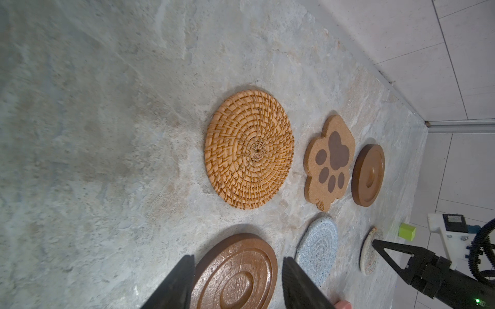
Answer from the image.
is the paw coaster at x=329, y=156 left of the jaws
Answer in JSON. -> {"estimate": false}
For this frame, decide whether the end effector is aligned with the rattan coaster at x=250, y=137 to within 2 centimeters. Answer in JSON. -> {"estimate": false}
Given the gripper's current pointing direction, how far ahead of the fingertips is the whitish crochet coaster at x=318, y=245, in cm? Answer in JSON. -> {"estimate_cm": 11.8}
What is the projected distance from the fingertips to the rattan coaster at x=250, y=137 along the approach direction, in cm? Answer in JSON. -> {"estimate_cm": 9.6}
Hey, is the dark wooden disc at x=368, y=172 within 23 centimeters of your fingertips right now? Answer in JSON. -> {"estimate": false}
